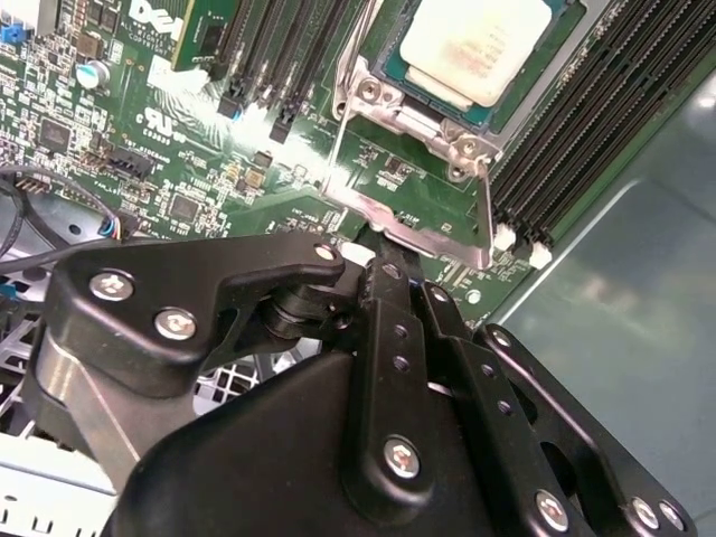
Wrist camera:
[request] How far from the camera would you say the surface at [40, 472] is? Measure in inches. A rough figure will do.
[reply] Its depth is about 7 inches.
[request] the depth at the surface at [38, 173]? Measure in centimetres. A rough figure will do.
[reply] Close to 19 centimetres.
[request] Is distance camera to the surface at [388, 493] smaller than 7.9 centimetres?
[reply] Yes
